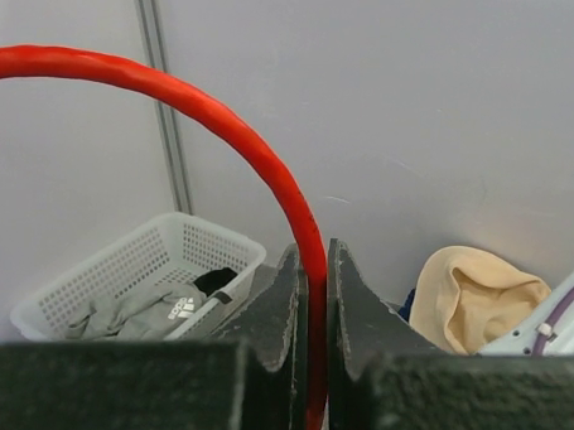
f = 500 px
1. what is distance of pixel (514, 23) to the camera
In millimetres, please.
Estimated at 611 mm.
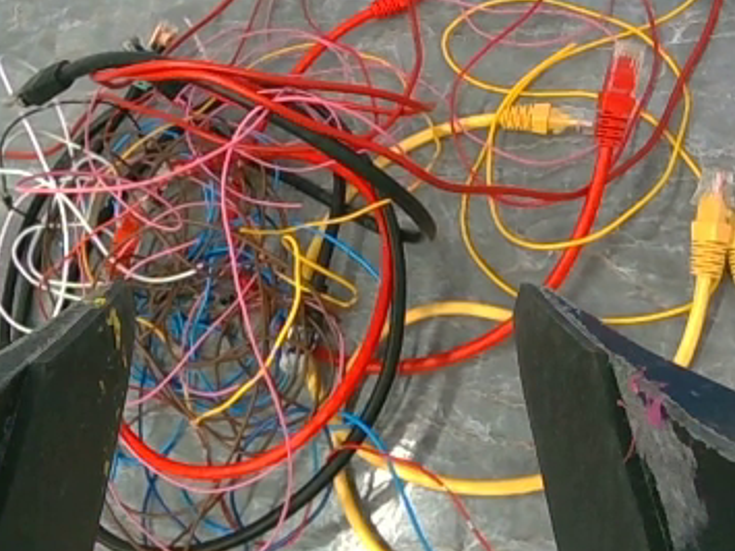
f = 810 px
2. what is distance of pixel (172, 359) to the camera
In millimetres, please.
Estimated at 399 mm.
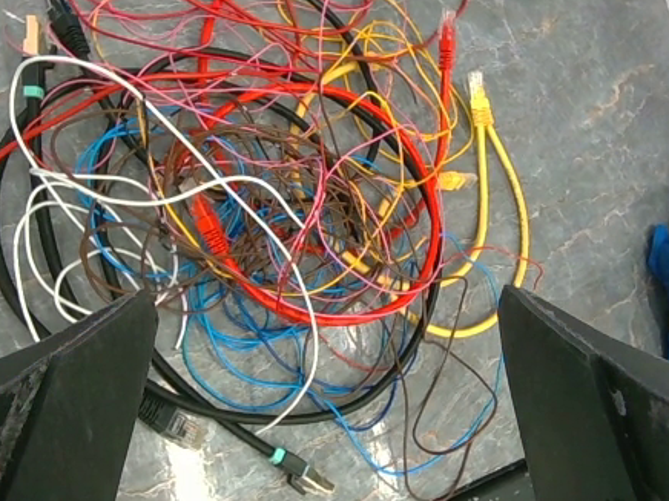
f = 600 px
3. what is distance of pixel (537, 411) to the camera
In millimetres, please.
Estimated at 123 mm.
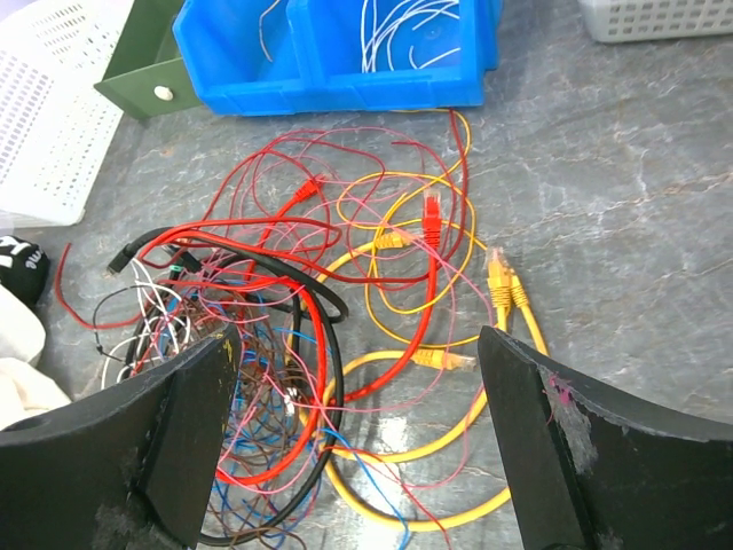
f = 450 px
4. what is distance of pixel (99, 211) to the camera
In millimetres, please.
Estimated at 571 mm.
